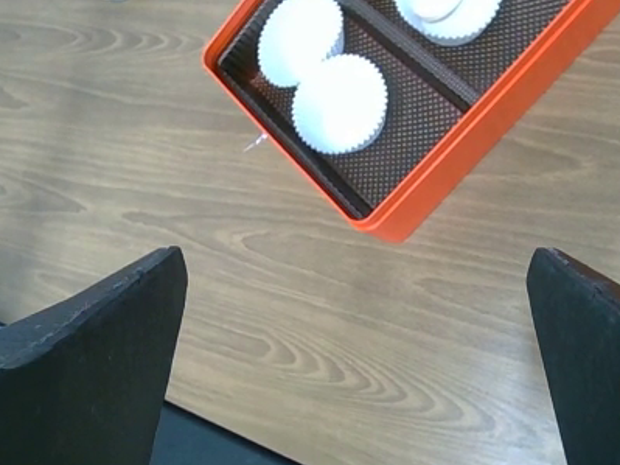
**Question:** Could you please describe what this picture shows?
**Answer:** Two dark gripper fingers point over a wood-grain surface towards an orange-rimmed box with a dark textured lining, which holds white round objects with ridged edges.

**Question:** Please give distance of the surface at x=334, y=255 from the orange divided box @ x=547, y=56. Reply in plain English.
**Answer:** The vector from the surface at x=334, y=255 to the orange divided box @ x=547, y=56 has a length of 0.194 m.

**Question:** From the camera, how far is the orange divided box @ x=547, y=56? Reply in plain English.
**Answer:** In this image, the depth of the orange divided box @ x=547, y=56 is roughly 0.356 m.

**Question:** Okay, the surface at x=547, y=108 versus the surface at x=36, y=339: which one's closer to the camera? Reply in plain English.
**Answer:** Of the surface at x=547, y=108 and the surface at x=36, y=339, the one in front from the camera's view is the surface at x=36, y=339.

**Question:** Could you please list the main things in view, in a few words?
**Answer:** Orange box, white ridged round objects, dark gripper fingers, wood-grain surface

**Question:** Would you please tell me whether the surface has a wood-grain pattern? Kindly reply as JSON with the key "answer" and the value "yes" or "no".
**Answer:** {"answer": "yes"}

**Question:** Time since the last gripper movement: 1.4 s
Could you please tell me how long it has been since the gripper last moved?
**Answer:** 1.4 s

